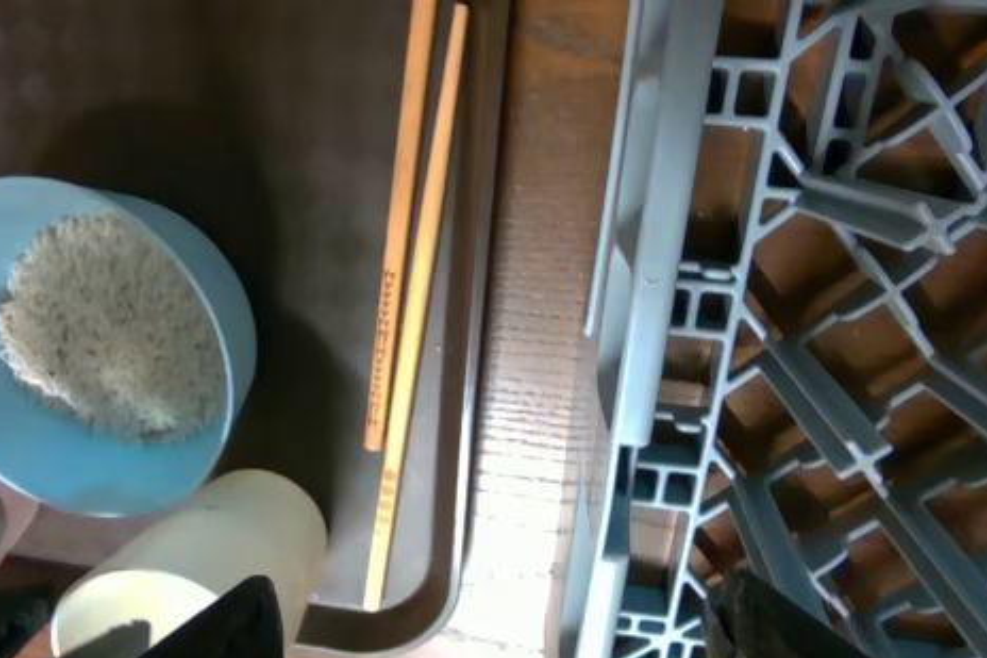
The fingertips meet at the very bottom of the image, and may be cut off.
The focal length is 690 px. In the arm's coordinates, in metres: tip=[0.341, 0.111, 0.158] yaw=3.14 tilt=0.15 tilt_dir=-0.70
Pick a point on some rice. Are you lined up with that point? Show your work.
Rice: pixel (101, 316)
Going straight down, the gripper lands at: (542, 327)
Offset right in the image ≈ -0.167 m
Offset up in the image ≈ 0.002 m
Image right, in the arm's axes = (cos(yaw), sin(yaw)) = (cos(3.14), sin(3.14)) = (-1.000, 0.002)
Image up, in the arm's axes = (-sin(yaw), cos(yaw)) = (-0.002, -1.000)
Move = offset right × image right + offset up × image up = -0.167 × (-1.000, 0.002) + 0.002 × (-0.002, -1.000) = (0.167, -0.002) m
Goal = tip + move = (0.341, 0.111) + (0.167, -0.002) = (0.508, 0.109) m
Distance to move = √(0.167² + (-0.002)²) = 0.167 m
Lined up (within 0.02 m)? 0.167 ≥ 0.02, so no
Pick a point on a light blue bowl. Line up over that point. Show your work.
Light blue bowl: pixel (92, 475)
Going straight down, the gripper lands at: (542, 327)
Offset right in the image ≈ -0.169 m
Offset up in the image ≈ -0.056 m
Image right, in the arm's axes = (cos(yaw), sin(yaw)) = (cos(3.14), sin(3.14)) = (-1.000, 0.002)
Image up, in the arm's axes = (-sin(yaw), cos(yaw)) = (-0.002, -1.000)
Move = offset right × image right + offset up × image up = -0.169 × (-1.000, 0.002) + (-0.056) × (-0.002, -1.000) = (0.169, 0.056) m
Goal = tip + move = (0.341, 0.111) + (0.169, 0.056) = (0.510, 0.167) m
Distance to move = √(0.169² + 0.056²) = 0.178 m
Lined up before the move (within 0.02 m)? 0.178 ≥ 0.02, so no
